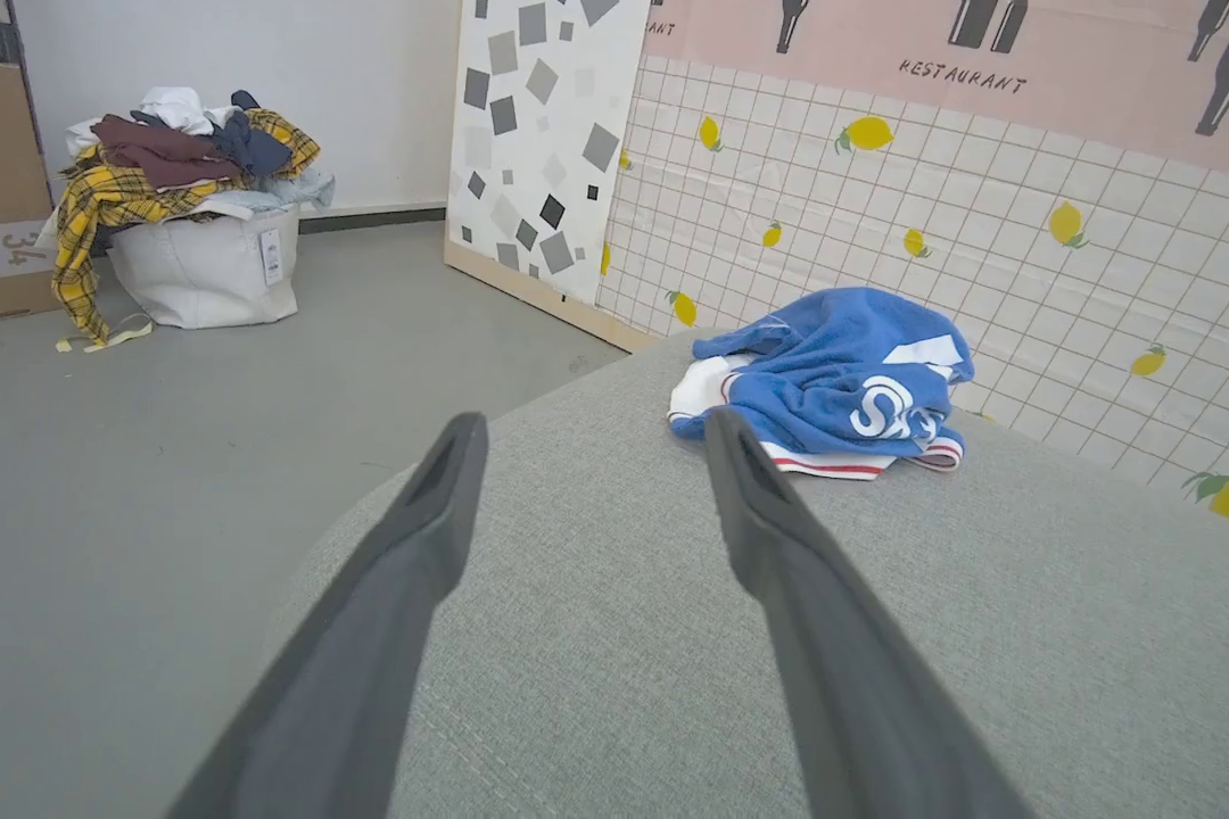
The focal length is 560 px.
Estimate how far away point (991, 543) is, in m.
0.321
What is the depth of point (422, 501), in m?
0.085
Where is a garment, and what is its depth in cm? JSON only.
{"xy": [838, 381], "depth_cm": 35.9}
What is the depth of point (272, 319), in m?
1.200
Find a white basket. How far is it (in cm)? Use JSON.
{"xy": [206, 267], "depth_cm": 108.1}
